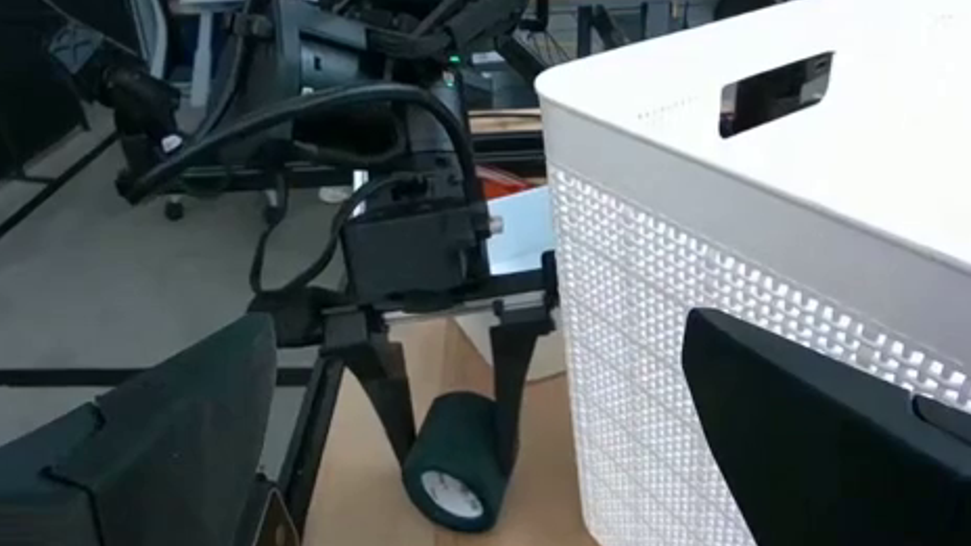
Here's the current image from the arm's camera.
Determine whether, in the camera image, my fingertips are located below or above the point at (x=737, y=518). Above.
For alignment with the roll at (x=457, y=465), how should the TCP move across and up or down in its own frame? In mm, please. 3 millimeters to the right and 154 millimeters down.
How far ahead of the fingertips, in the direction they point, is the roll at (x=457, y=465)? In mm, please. Approx. 161 millimeters.
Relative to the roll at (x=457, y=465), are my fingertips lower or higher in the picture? Higher.
